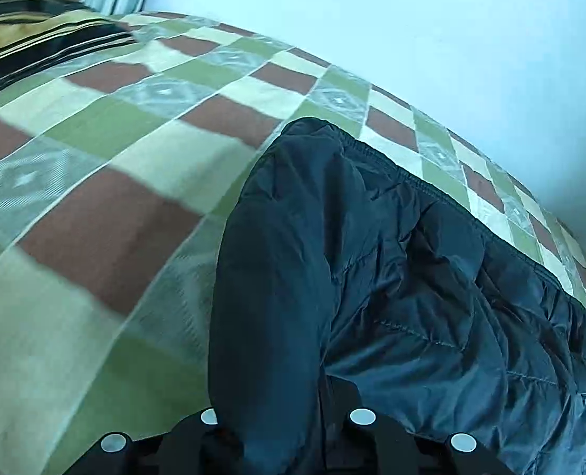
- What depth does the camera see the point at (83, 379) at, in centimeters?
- Around 12.3 cm
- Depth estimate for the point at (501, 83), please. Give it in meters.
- Around 0.579 m
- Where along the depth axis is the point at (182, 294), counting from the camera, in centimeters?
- Around 18.1 cm
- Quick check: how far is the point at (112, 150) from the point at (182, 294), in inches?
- Around 6.1 in
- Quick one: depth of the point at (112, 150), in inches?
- Around 9.6 in
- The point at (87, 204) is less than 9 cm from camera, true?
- No
